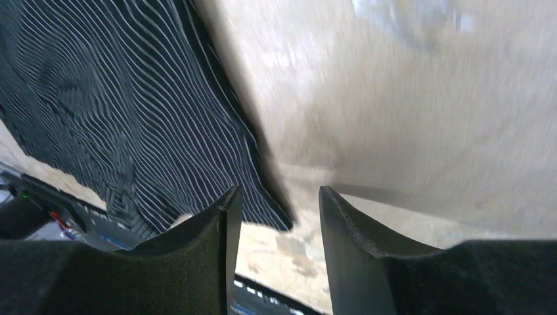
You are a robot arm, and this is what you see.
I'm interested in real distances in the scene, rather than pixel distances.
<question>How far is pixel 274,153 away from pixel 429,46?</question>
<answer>Around 0.090 m</answer>
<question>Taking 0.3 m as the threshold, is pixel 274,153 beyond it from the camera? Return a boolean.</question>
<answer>False</answer>
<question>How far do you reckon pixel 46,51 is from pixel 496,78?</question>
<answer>Around 0.257 m</answer>
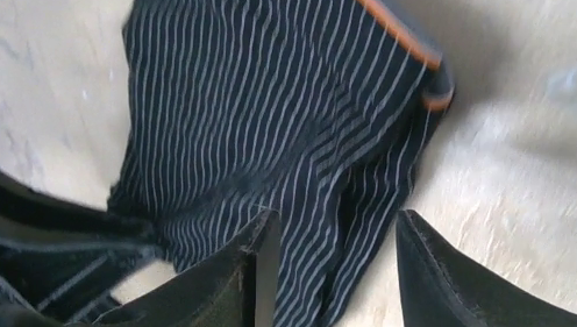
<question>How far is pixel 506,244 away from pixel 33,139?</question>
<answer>Around 0.467 m</answer>
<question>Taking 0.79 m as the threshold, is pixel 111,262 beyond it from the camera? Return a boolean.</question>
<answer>False</answer>
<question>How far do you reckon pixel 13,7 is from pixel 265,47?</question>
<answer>Around 0.293 m</answer>
